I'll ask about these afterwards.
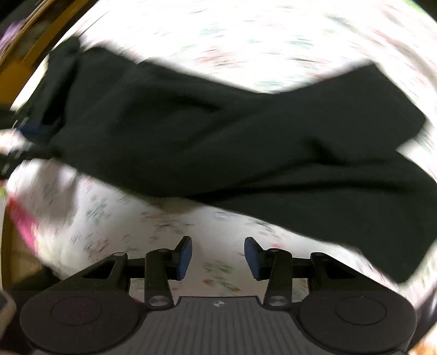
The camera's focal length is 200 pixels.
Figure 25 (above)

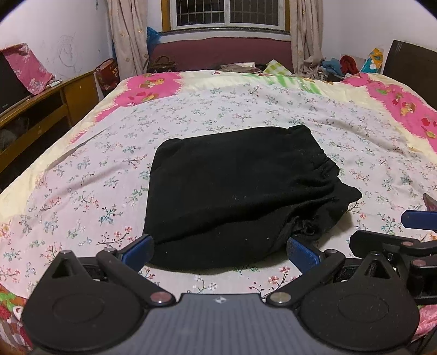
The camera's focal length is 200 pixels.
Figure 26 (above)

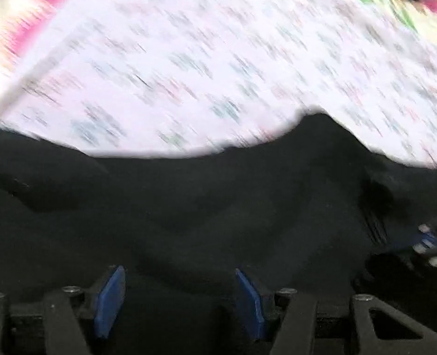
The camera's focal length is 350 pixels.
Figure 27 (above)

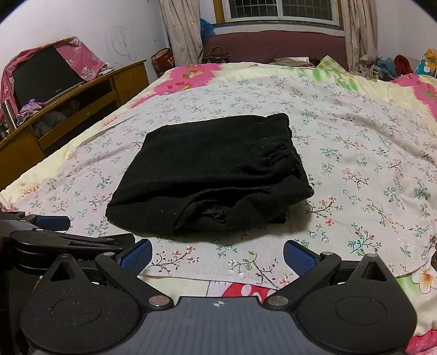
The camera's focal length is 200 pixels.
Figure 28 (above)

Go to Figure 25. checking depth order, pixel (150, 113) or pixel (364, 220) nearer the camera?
pixel (364, 220)
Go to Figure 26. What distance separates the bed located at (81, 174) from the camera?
375 millimeters
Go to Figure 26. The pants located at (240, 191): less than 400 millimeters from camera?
yes
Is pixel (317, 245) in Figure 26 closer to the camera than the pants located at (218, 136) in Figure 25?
no
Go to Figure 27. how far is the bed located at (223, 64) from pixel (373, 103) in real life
222 millimeters
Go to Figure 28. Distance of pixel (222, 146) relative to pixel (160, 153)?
106 millimeters
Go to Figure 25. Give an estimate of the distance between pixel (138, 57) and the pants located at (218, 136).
169 millimeters
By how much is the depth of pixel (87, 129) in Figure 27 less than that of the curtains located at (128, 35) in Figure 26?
1222 millimeters
